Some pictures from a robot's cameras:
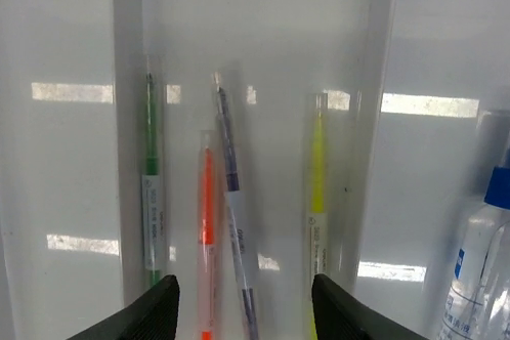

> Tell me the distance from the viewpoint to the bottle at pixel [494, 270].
Measured from the camera, the bottle at pixel [494, 270] is 18 cm away.
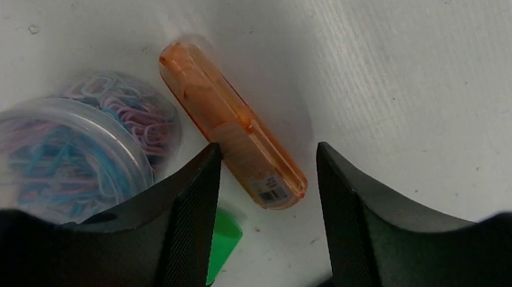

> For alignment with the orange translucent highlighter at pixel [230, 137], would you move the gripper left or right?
In this image, the orange translucent highlighter at pixel [230, 137] sits on the gripper's left.
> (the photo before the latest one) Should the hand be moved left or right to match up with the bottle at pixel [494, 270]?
Horizontally, the bottle at pixel [494, 270] is offset from the gripper to the right.
